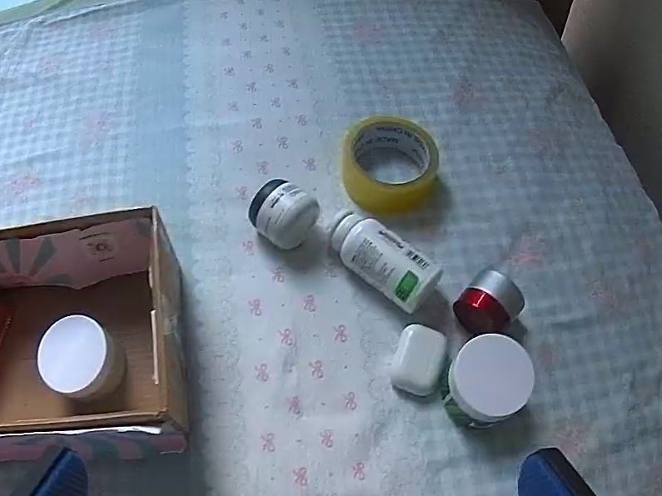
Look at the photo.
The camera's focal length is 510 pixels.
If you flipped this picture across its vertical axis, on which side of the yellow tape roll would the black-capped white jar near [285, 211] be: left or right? right
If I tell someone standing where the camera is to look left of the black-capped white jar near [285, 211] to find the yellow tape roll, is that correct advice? no
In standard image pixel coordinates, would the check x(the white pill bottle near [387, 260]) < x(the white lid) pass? yes
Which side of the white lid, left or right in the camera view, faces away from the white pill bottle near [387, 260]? right
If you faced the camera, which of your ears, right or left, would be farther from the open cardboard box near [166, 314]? left
